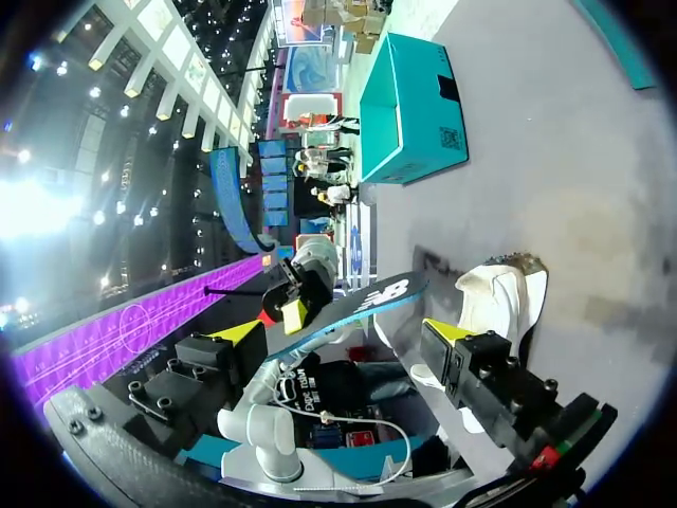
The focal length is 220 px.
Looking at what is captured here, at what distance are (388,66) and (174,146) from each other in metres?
7.211

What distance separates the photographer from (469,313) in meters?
0.262

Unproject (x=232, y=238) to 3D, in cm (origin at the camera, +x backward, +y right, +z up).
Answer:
(-827.1, -447.9, 20.4)

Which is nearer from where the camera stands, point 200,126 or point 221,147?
point 200,126

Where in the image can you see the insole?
(365,305)

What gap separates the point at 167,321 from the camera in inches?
192.22

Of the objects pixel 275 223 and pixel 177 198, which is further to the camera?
pixel 275 223

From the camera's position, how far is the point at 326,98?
686.3 centimetres

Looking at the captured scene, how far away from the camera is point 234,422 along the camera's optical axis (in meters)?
0.350

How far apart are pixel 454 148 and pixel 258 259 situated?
8.750 metres

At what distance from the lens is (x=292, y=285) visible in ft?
1.018

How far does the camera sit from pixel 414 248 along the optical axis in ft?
2.114

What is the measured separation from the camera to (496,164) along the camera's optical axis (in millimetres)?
283

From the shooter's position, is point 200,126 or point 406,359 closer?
point 406,359

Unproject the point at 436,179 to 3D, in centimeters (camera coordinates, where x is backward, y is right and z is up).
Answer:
(-49.1, 22.2, 15.4)

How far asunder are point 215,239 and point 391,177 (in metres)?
8.830

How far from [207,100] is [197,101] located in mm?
694

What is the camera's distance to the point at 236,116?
7004 millimetres
